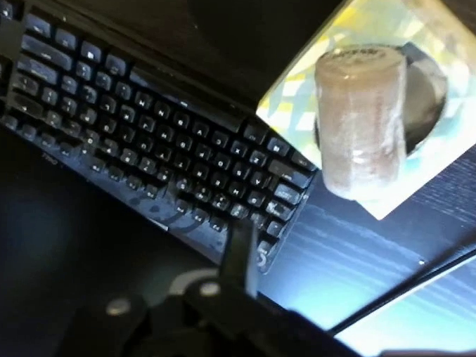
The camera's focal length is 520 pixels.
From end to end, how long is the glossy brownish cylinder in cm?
9.3
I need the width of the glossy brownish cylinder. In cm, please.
4.9
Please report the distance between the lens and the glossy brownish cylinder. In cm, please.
28.4
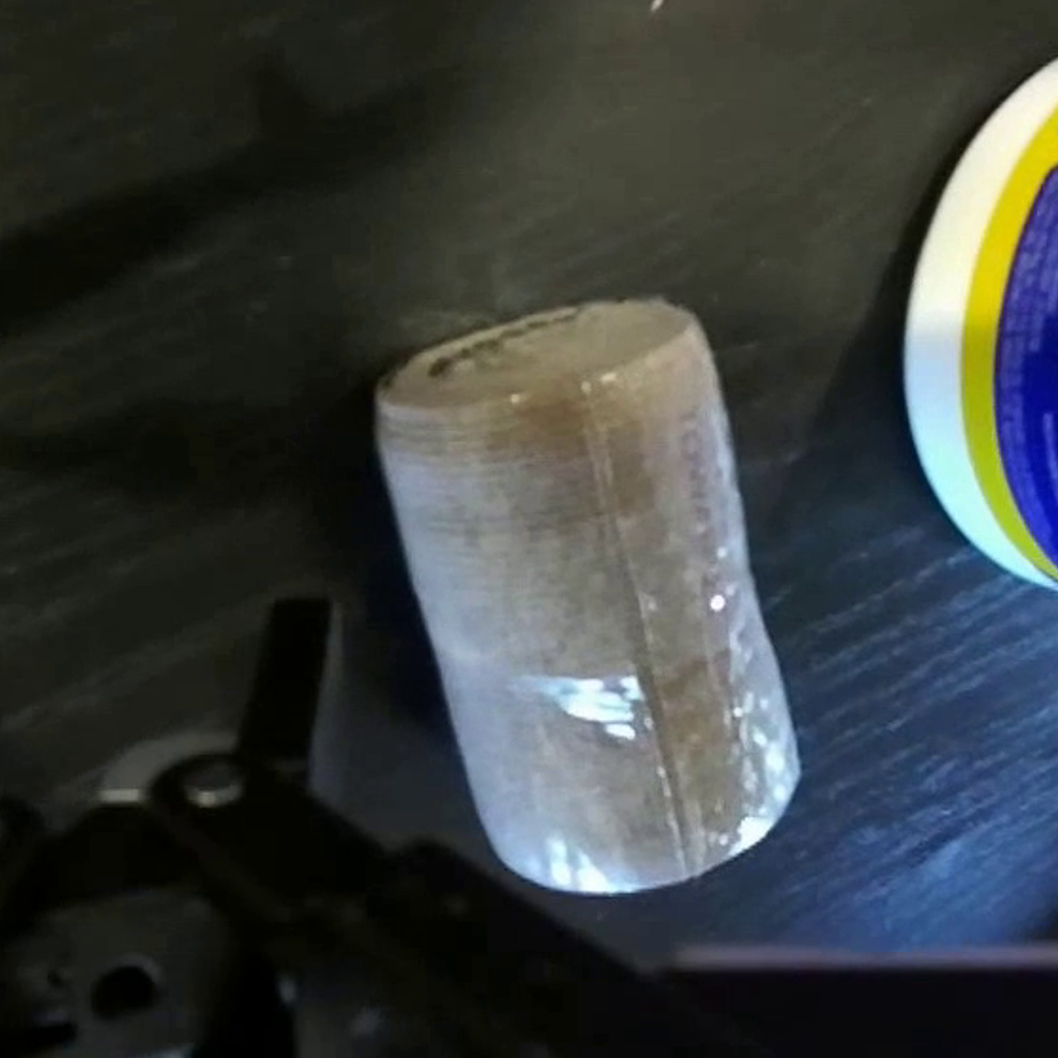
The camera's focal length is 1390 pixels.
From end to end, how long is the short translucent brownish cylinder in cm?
8.7
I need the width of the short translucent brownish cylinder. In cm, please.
4.8
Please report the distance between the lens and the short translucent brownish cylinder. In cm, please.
19.1
